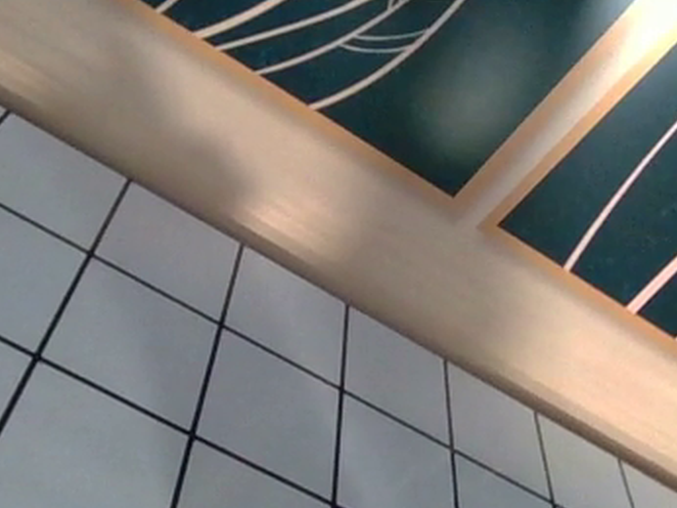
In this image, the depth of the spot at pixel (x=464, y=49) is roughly 0.551 m.
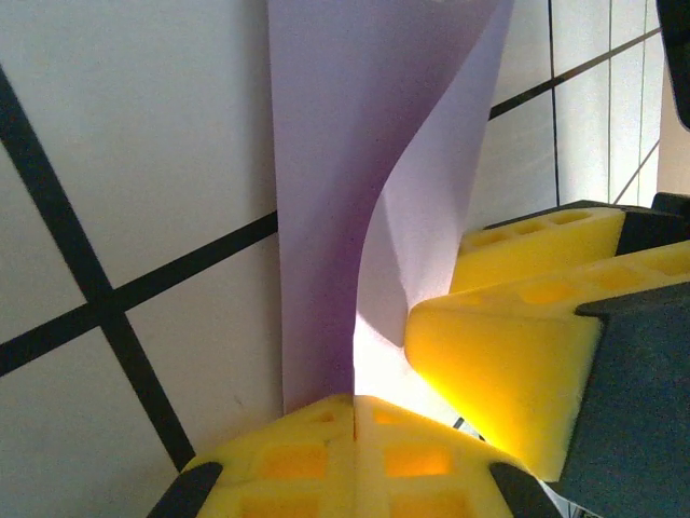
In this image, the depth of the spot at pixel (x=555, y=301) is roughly 0.078 m.
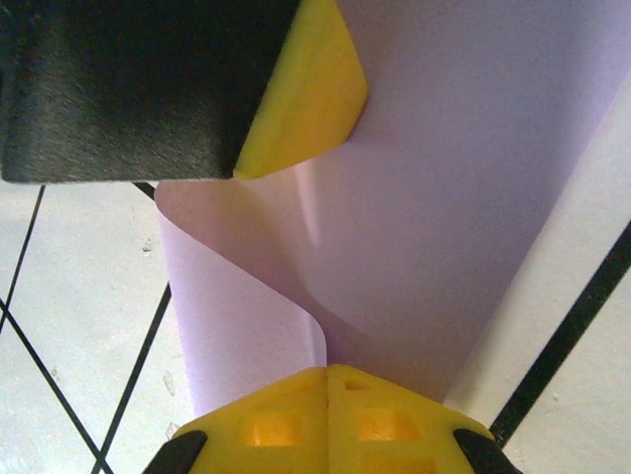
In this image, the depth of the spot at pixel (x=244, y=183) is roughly 0.118 m.
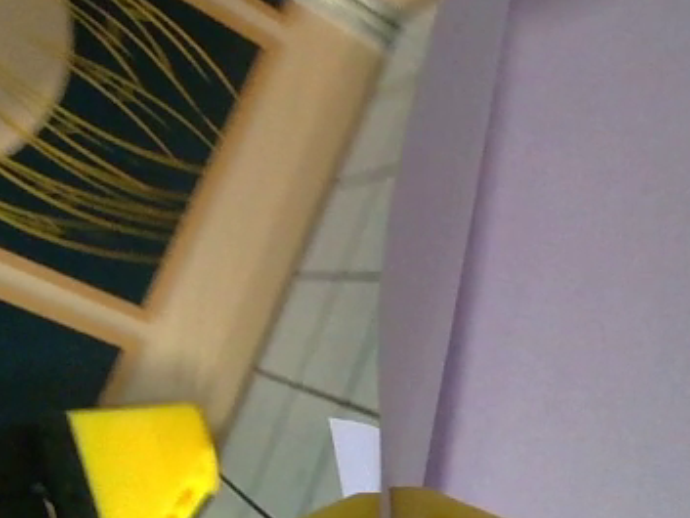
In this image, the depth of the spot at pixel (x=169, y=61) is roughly 0.798 m.
